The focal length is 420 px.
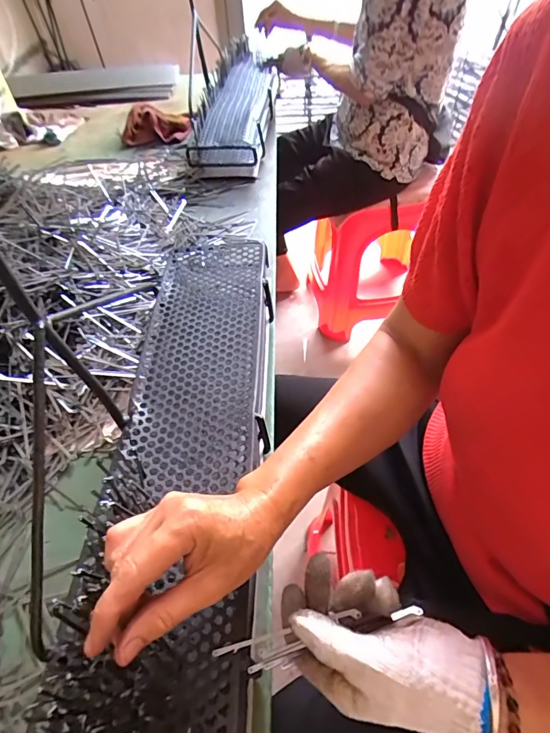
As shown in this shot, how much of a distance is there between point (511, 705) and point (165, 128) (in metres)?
1.31

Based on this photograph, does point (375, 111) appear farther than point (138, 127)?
No

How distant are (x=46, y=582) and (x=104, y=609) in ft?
0.85

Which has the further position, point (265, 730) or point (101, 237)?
point (101, 237)

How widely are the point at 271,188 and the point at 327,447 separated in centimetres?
76.7

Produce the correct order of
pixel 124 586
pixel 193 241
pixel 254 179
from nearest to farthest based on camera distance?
1. pixel 124 586
2. pixel 193 241
3. pixel 254 179

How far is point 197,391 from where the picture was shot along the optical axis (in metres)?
0.47

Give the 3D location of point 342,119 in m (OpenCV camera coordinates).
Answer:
(0.175, -0.637, 1.080)

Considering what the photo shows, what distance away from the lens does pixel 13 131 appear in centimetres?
122.2

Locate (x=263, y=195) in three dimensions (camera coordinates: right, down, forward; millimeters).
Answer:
(-25, -373, 910)

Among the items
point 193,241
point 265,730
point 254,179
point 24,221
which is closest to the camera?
point 265,730

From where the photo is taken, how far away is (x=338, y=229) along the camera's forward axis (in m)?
1.18

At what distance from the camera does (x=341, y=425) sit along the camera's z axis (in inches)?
13.54

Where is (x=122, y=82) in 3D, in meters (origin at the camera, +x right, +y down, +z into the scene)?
(-0.499, -0.928, 1.365)

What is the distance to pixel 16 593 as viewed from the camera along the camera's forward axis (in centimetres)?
41.9

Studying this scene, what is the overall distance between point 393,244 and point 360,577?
5.047ft

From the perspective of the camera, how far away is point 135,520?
288 mm

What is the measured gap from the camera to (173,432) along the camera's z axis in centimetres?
43.6

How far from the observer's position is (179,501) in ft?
0.85

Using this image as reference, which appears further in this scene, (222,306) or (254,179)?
(254,179)

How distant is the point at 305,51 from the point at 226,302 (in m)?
0.90

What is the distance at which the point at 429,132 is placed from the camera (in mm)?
1025

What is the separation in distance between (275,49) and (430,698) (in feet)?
5.23
